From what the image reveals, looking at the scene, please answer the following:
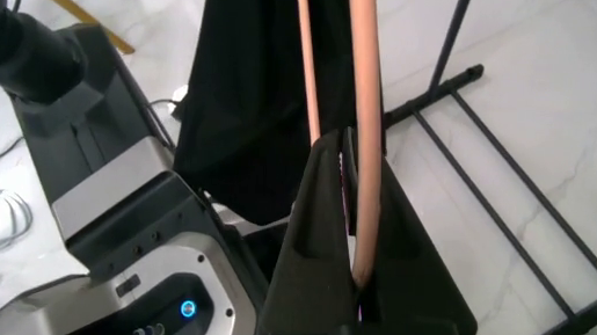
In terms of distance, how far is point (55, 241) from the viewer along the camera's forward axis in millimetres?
1139

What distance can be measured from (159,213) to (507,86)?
1.142 meters

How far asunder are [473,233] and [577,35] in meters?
0.781

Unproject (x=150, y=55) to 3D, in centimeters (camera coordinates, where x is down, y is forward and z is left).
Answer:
(-40.7, 135.9, 53.6)

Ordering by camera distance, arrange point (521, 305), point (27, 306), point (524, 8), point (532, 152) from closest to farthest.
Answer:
1. point (27, 306)
2. point (521, 305)
3. point (532, 152)
4. point (524, 8)

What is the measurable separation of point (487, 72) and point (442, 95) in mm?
183

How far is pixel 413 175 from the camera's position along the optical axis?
1.097 meters

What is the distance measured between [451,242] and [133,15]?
4.504ft

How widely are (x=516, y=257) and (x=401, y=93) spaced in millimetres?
579

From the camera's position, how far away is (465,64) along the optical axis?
120.8 centimetres

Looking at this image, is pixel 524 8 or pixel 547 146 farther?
pixel 524 8

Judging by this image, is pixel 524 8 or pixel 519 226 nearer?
pixel 519 226

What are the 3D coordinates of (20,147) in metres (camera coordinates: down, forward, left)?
(-0.066, 1.271, 0.928)

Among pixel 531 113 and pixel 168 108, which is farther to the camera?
pixel 168 108

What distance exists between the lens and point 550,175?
3.449 feet

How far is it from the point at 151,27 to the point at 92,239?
1195mm

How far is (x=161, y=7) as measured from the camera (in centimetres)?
142.2

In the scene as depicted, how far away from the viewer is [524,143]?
1.092 metres

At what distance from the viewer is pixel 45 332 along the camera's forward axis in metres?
0.351

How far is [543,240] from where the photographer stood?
996mm

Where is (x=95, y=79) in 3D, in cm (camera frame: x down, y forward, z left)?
(-11.0, 46.9, 25.2)

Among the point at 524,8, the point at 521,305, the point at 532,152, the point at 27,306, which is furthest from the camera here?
the point at 524,8

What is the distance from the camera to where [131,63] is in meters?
1.364
